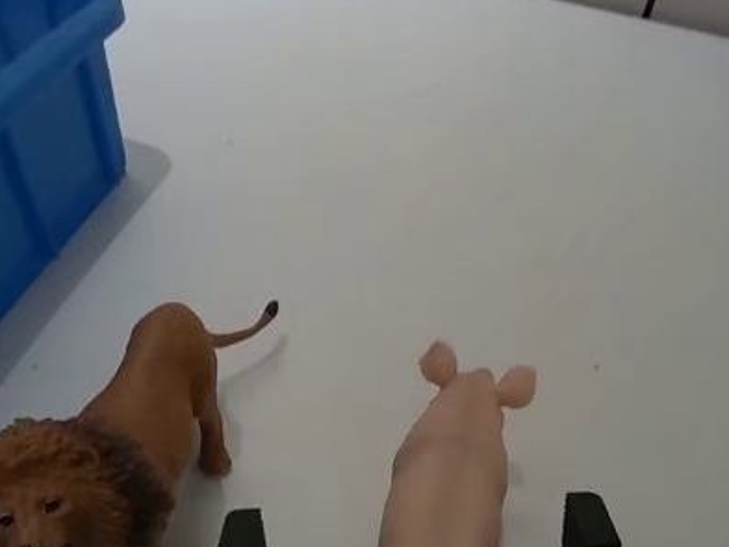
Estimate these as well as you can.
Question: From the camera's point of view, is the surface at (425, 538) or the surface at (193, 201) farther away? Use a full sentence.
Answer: Of the surface at (193, 201) and the surface at (425, 538), the one farther from the camera is the surface at (193, 201).

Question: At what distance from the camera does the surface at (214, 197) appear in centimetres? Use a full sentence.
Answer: The camera is separated from the surface at (214, 197) by 29.9 cm.

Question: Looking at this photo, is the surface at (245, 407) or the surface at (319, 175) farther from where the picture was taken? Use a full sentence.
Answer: Of the surface at (245, 407) and the surface at (319, 175), the one farther from the camera is the surface at (319, 175).

